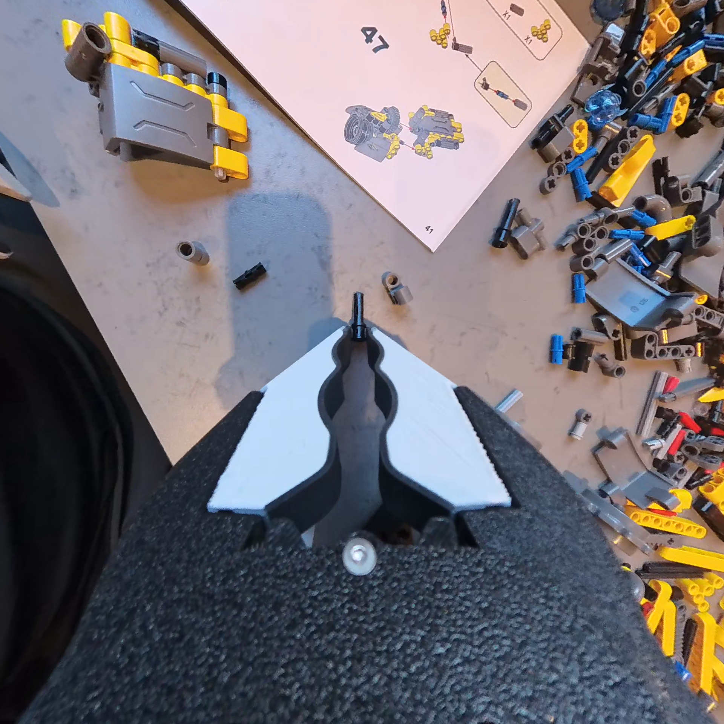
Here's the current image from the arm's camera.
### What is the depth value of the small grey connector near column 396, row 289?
14.8 centimeters or so.

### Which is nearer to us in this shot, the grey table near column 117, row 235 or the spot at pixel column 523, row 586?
Going with the spot at pixel column 523, row 586.

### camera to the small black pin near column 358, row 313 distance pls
Maybe 14.9 centimeters.

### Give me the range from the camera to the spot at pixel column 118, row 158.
That's 13.4 centimeters.

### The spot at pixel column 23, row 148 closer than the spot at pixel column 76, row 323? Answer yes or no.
Yes

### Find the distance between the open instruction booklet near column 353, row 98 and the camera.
It's 13.9 centimeters away.

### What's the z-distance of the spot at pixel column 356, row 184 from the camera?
That's 14.7 centimeters.

